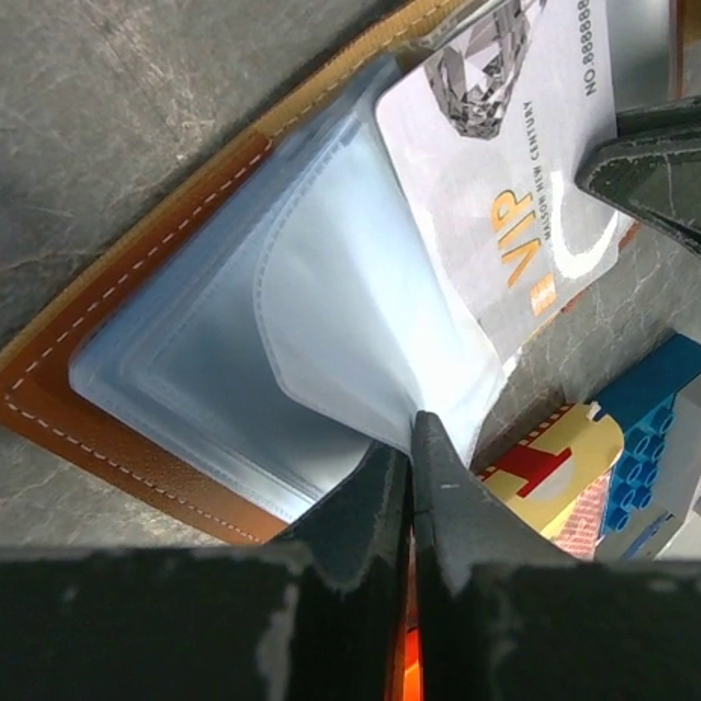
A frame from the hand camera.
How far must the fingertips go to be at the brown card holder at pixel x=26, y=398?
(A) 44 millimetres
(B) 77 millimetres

(B) 77 millimetres

